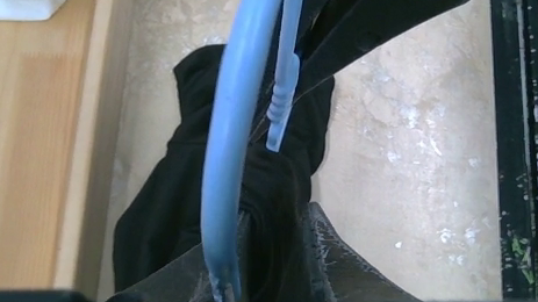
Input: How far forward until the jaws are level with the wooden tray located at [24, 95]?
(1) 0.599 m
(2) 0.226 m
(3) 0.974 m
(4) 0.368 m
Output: (2)
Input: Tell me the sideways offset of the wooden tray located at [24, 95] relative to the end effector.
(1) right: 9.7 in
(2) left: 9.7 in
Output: (2)
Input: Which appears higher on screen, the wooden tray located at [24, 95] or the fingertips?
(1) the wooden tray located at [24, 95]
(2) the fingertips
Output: (1)
